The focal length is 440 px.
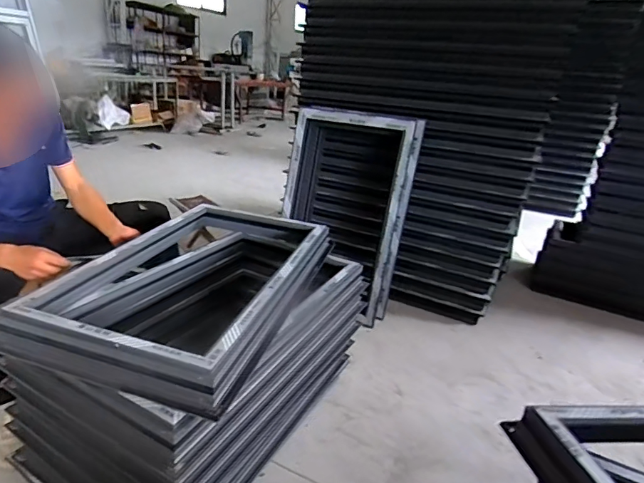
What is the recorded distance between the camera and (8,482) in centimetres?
107.0

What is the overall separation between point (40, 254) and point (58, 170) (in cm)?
46.1

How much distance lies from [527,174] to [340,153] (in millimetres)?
812

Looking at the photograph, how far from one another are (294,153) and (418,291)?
2.871ft

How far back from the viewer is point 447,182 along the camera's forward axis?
81.23 inches

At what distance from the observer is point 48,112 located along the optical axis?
4.249 ft

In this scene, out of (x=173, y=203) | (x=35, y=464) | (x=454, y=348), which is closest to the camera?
(x=35, y=464)

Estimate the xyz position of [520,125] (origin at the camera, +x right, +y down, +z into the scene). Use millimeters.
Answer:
(867, -512, 2011)

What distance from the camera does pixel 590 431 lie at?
88.3 cm

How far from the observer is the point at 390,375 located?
5.513 ft

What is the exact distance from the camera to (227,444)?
1044 millimetres

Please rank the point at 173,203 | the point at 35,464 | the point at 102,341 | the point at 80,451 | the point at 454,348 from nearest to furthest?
the point at 102,341, the point at 80,451, the point at 35,464, the point at 454,348, the point at 173,203

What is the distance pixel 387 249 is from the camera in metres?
2.037

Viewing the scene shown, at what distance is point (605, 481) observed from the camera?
752mm

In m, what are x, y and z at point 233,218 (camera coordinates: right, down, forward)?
(-0.319, -0.083, 1.553)

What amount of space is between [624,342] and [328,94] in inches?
74.27

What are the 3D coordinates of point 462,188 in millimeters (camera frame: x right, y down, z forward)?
(637, -242, 2066)

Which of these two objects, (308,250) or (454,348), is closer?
(308,250)

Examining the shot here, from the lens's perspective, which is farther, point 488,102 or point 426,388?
point 488,102

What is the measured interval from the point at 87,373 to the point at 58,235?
919 millimetres

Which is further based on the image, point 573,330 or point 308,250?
point 573,330

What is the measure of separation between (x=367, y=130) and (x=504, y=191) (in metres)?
0.664

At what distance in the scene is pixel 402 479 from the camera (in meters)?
1.259
